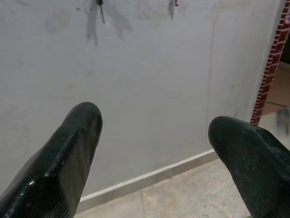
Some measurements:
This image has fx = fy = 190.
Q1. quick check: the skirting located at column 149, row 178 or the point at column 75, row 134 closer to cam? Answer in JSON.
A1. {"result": "point at column 75, row 134"}

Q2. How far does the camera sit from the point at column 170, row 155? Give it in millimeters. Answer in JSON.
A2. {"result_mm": 951}

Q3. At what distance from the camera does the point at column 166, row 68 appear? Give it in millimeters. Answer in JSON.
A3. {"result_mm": 701}

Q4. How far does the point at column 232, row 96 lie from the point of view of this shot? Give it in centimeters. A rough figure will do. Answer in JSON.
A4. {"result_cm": 90}

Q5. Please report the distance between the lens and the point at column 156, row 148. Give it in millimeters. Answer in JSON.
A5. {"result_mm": 890}

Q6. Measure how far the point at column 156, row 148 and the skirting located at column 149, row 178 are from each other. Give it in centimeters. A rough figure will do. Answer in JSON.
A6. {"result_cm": 19}

